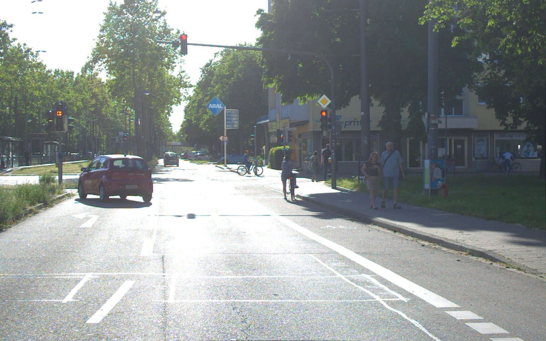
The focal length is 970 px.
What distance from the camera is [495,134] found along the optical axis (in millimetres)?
72611

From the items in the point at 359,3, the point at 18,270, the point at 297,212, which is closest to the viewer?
the point at 18,270

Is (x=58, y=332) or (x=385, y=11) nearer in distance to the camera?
(x=58, y=332)

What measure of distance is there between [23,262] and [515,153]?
61.8 meters

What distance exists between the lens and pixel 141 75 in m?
78.1

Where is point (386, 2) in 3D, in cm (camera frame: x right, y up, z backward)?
(452, 642, -3823)

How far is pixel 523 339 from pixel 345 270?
4.80 m

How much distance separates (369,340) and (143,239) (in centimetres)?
962

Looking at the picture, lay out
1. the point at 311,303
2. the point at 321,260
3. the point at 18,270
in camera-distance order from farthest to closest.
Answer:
the point at 321,260 → the point at 18,270 → the point at 311,303

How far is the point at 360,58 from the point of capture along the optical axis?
135 feet

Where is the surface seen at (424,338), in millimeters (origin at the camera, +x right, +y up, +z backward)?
(1241, -1386, -7911)

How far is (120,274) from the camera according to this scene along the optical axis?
475 inches

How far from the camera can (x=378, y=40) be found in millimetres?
41894

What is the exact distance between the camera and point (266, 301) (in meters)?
9.91

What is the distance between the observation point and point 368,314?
922 centimetres

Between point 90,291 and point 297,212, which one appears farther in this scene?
point 297,212

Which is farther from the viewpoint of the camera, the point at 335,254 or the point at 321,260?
the point at 335,254

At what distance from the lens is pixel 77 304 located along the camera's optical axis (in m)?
9.65

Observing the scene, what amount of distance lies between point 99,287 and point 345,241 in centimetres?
707

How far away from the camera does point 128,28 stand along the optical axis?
75.8m

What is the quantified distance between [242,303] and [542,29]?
10741 mm

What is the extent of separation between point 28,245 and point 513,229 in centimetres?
872

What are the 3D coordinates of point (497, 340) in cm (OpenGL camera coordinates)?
(180, -138, -778)
